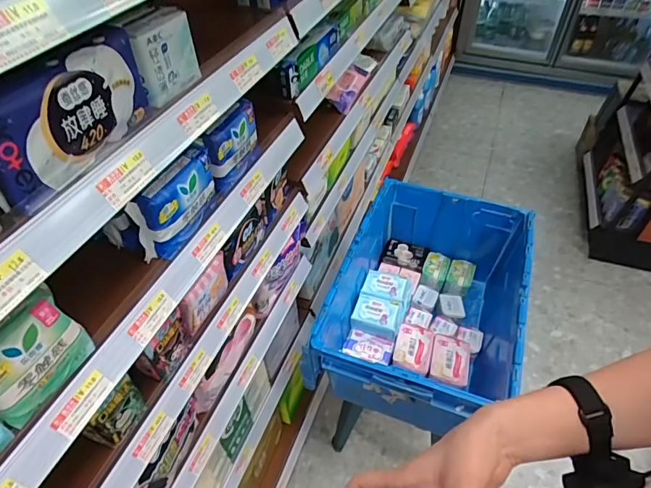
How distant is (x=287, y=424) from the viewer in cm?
131.1

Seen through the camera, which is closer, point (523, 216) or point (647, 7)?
point (523, 216)

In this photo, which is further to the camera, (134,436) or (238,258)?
(238,258)

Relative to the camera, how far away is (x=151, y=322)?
1.695 ft

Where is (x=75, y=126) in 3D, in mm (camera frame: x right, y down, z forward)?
(-214, -101, 367)

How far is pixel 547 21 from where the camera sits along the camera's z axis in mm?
2208

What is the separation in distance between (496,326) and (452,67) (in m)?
1.747

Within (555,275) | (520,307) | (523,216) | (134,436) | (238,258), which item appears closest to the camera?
(134,436)

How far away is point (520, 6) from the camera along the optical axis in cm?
210.6

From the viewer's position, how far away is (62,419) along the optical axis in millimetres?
427

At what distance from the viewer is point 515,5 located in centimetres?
209.5

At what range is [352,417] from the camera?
146.2cm

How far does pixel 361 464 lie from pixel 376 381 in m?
0.720

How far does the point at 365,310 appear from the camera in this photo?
1.076 meters

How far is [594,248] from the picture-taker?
6.040ft

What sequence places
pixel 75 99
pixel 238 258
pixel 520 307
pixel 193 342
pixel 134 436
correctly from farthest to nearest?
pixel 520 307, pixel 238 258, pixel 193 342, pixel 134 436, pixel 75 99

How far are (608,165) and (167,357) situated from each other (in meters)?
1.953

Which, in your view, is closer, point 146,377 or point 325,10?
point 146,377

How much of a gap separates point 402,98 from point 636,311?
125.9 cm

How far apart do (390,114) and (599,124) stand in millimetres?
1111

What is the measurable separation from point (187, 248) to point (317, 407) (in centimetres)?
95.8

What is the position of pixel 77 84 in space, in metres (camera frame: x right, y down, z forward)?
(-0.207, -0.133, 0.359)

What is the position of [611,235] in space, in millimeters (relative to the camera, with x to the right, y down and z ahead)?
(1184, -35, 1783)
